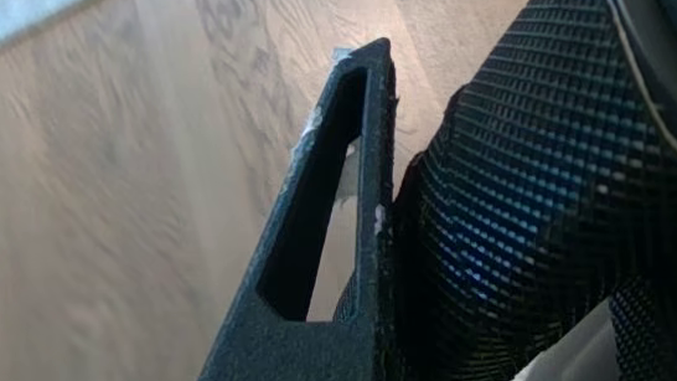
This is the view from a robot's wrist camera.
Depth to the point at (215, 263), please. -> 1.44 m
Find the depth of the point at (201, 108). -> 1.55 m
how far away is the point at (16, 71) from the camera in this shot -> 1.76 m
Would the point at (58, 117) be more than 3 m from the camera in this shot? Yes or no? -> no
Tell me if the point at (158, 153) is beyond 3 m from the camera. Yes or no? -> no
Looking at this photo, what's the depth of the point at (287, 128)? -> 1.46 m
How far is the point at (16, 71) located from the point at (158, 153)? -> 0.45 m
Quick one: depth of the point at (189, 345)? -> 1.41 m
